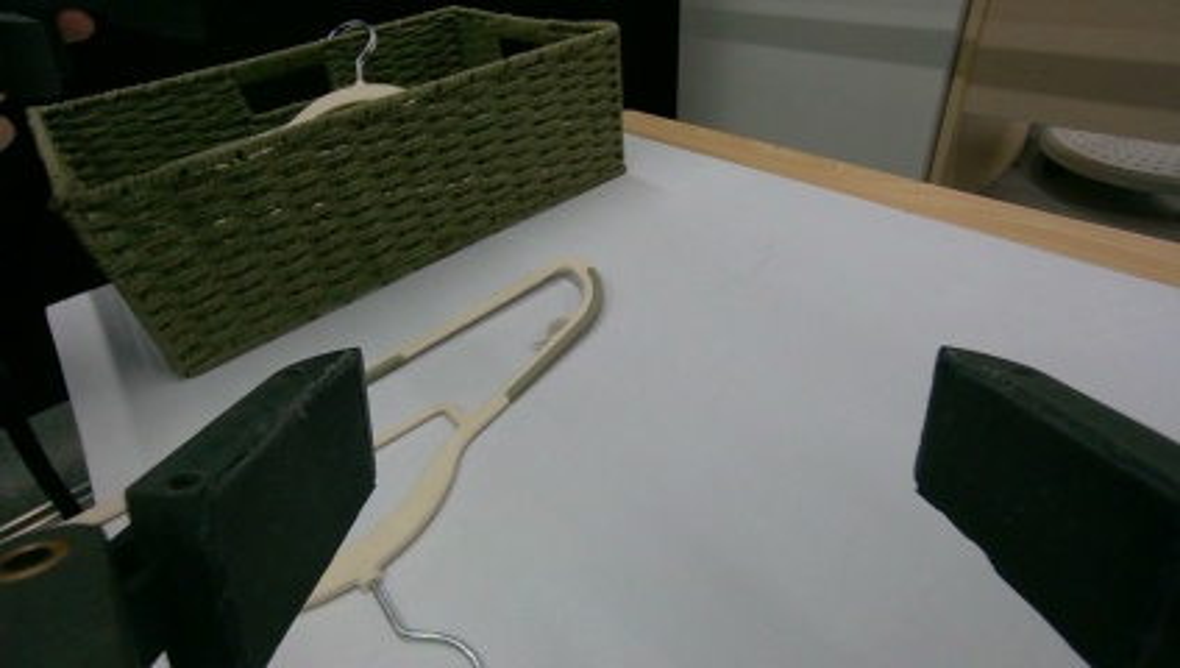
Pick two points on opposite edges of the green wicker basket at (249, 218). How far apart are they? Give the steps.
Physical size ~ 36.6 cm
Edge pixels: (90, 247), (618, 118)
Size in the image = sqrt((618 - 90)**2 + (247 - 118)**2) = 544 px
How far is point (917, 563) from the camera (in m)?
0.225
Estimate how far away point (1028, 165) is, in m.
1.694
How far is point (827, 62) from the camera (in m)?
1.421
